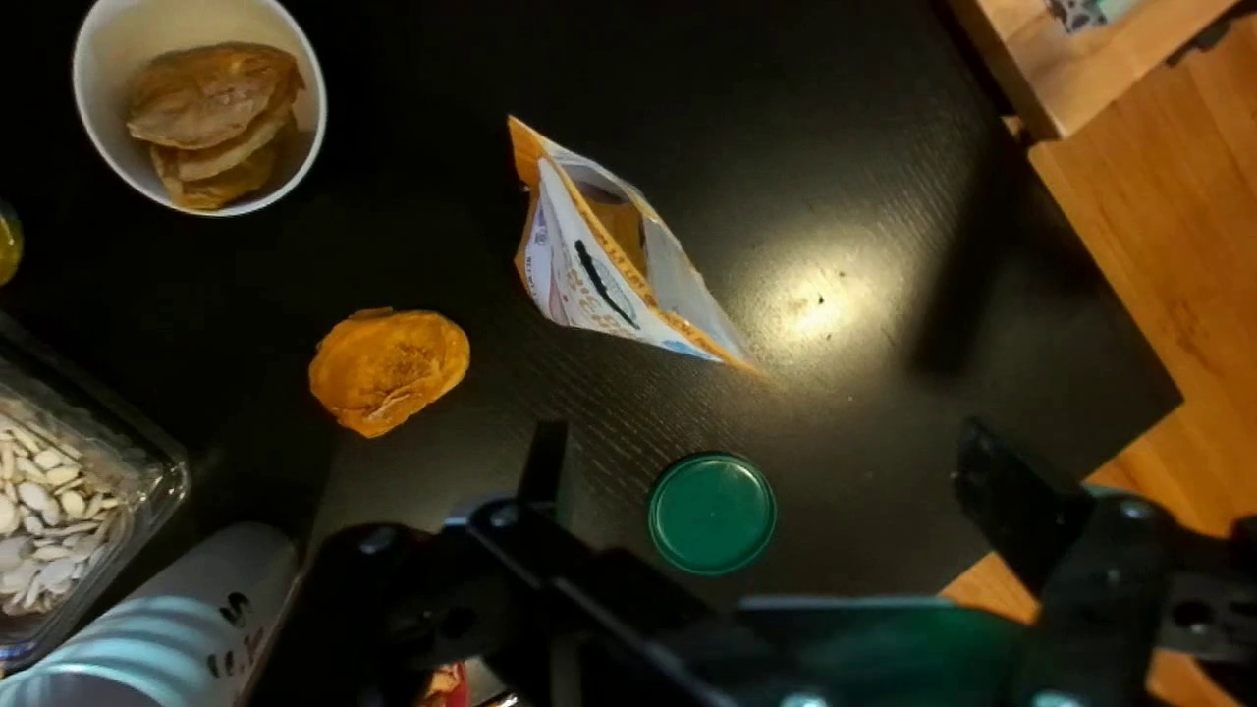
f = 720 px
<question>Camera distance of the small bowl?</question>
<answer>359 millimeters</answer>
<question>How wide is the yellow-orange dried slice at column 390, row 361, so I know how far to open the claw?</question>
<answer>96 millimeters</answer>
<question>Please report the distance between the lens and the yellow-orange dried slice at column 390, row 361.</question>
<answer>449 millimeters</answer>
